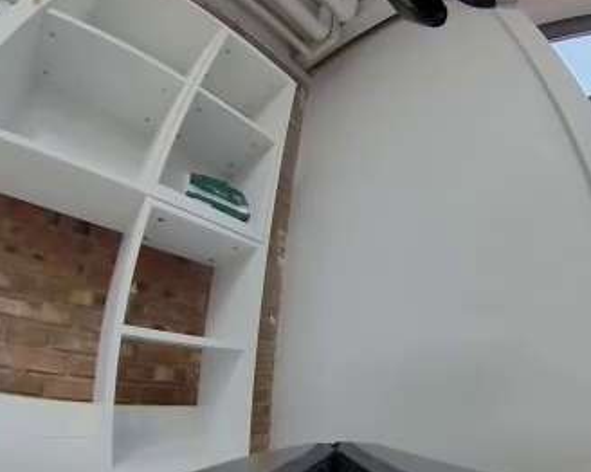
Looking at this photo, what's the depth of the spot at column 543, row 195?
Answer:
About 55.1 cm from the camera.
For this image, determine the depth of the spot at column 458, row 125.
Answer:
83.3 cm or so.
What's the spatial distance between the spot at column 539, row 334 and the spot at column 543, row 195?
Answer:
36.4 cm or so.
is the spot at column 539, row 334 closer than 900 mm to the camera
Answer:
Yes
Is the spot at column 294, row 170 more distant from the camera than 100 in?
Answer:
No
